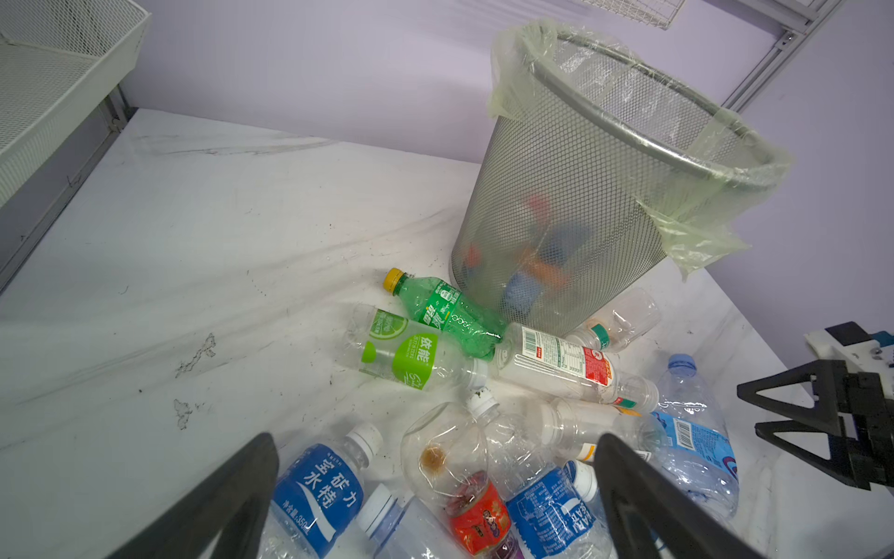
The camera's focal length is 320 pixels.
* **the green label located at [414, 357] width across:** 39 mm.
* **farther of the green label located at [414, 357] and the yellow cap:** The yellow cap.
